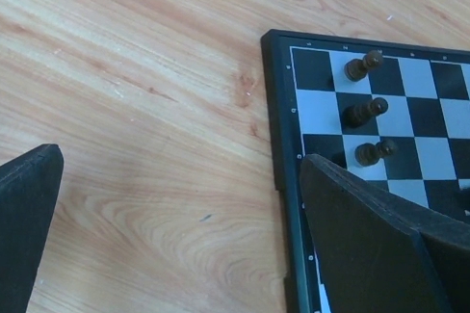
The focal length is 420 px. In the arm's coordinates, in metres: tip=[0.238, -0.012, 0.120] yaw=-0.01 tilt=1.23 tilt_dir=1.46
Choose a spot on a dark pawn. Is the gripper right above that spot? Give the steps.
Dark pawn: pixel (359, 65)
Where the gripper would land: (129, 199)
Offset right in the image ≈ 0.152 m
Offset up in the image ≈ 0.096 m
Image right, in the arm's axes = (cos(yaw), sin(yaw)) = (cos(-0.01), sin(-0.01)) = (1.000, -0.010)
Image up, in the arm's axes = (-sin(yaw), cos(yaw)) = (0.010, 1.000)
Move = offset right × image right + offset up × image up = 0.152 × (1.000, -0.010) + 0.096 × (0.010, 1.000) = (0.153, 0.094) m
New position = tip + move = (0.238, -0.012) + (0.153, 0.094) = (0.391, 0.082) m
Distance to move = √(0.153² + 0.094²) = 0.180 m
Lined up (within 0.02 m)? 0.180 ≥ 0.02, so no
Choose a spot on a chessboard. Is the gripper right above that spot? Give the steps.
Chessboard: pixel (451, 108)
Where the gripper would land: (129, 199)
Offset right in the image ≈ 0.246 m
Offset up in the image ≈ 0.079 m
Image right, in the arm's axes = (cos(yaw), sin(yaw)) = (cos(-0.01), sin(-0.01)) = (1.000, -0.010)
Image up, in the arm's axes = (-sin(yaw), cos(yaw)) = (0.010, 1.000)
Move = offset right × image right + offset up × image up = 0.246 × (1.000, -0.010) + 0.079 × (0.010, 1.000) = (0.247, 0.077) m
New position = tip + move = (0.238, -0.012) + (0.247, 0.077) = (0.485, 0.065) m
Distance to move = √(0.247² + 0.077²) = 0.259 m
Lined up (within 0.02 m)? 0.259 ≥ 0.02, so no
